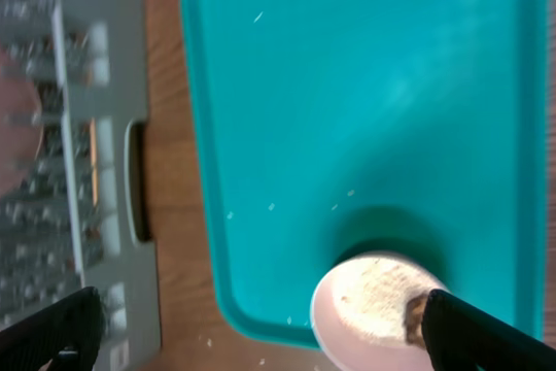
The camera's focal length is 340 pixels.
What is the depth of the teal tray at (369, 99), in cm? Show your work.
Real span ~ 30.8 cm
Edge pixels: (202, 173), (545, 173)
Span in the image = 545 - 202 = 343 px
Distance from the camera = focal length * real span / span in the image = 340 * 30.8 / 343 = 30.5 cm
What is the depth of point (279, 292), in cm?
37.2
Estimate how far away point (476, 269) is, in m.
0.289
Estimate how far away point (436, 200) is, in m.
0.293
